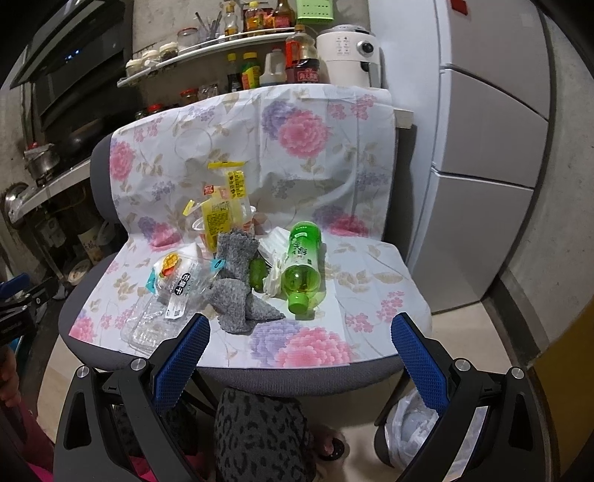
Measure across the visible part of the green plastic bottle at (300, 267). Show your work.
Physical span ≈ 5.1 cm
Endpoints: (284, 267), (318, 268)
Span in pixels = √((318 - 284)² + (268 - 267)²) = 34 px
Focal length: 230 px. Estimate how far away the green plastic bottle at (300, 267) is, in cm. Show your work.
Depth = focal length × physical span / span in pixels = 230 × 5.1 / 34 = 34.5 cm
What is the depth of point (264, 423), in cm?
25.3
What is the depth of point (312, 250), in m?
0.371
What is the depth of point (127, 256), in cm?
45.6
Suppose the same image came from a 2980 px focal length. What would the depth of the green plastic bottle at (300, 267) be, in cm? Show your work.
Depth = focal length × physical span / span in pixels = 2980 × 5.1 / 34 = 447.0 cm
